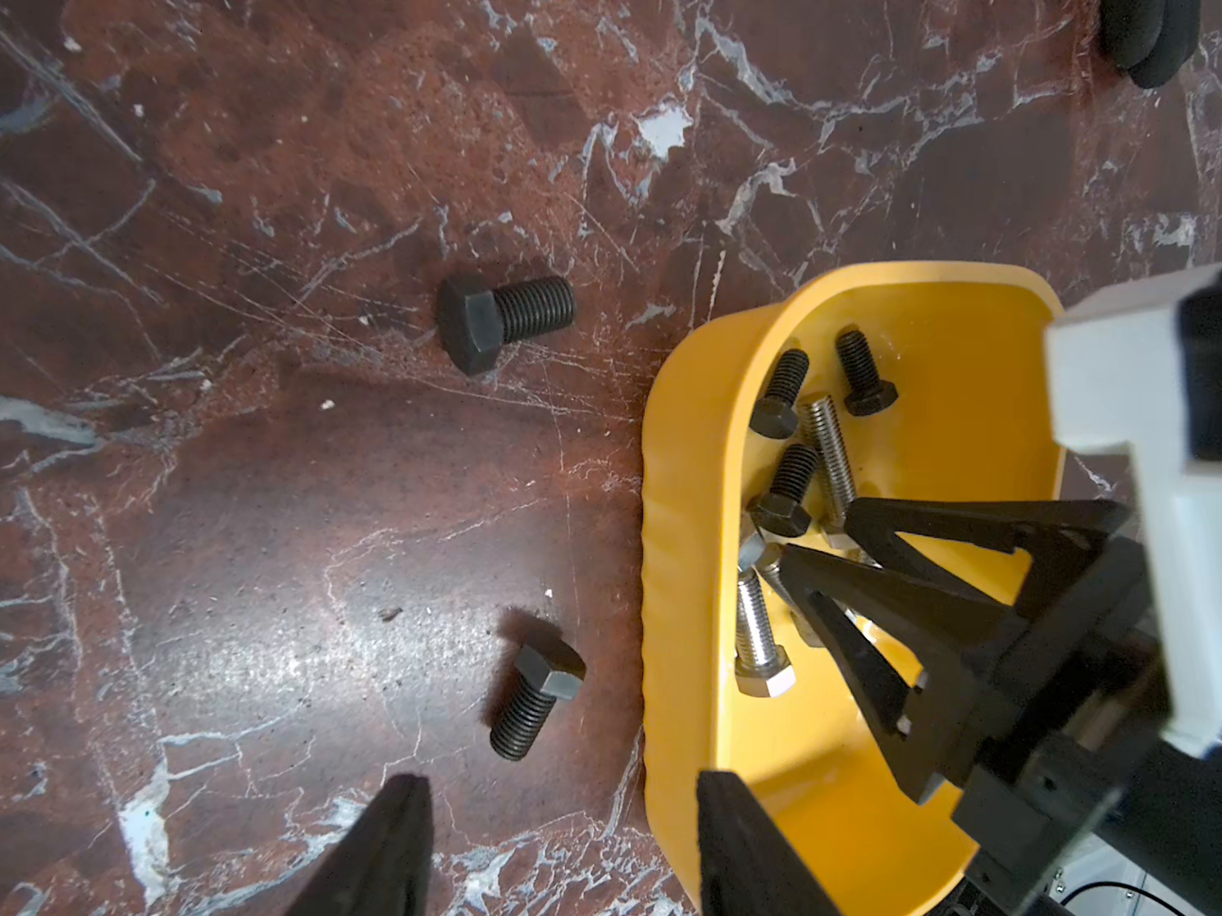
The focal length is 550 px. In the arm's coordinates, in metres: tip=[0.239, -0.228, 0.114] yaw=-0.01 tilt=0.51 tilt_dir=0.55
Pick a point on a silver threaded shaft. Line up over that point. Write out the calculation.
Silver threaded shaft: at (820, 412)
Spot straight below the gripper: (431, 589)
Gap right in the image: about 0.157 m
Gap up in the image: about 0.052 m
Image right, in the arm's axes = (cos(yaw), sin(yaw)) = (cos(-0.01), sin(-0.01)) = (1.000, -0.010)
Image up, in the arm's axes = (-sin(yaw), cos(yaw)) = (0.010, 1.000)
Move = gap right * image right + gap up * image up = 0.157 * (1.000, -0.010) + 0.052 * (0.010, 1.000) = (0.158, 0.050) m
Goal = tip + move = (0.239, -0.228) + (0.158, 0.050) = (0.397, -0.178) m
Length of the move = sqrt(0.158^2 + 0.050^2) = 0.166 m
Lined up before the move (within 0.02 m)? 0.166 >= 0.02, so no
